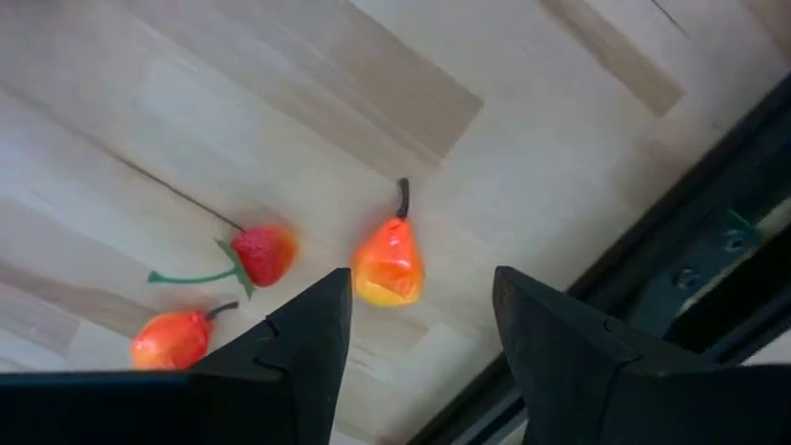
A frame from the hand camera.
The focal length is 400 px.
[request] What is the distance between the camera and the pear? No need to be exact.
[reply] About 145 mm from the camera.
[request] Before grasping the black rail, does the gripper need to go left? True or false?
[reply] False
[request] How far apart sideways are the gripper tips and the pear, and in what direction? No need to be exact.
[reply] Maybe 12 mm to the left.
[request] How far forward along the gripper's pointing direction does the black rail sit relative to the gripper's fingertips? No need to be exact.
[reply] Approx. 35 mm.
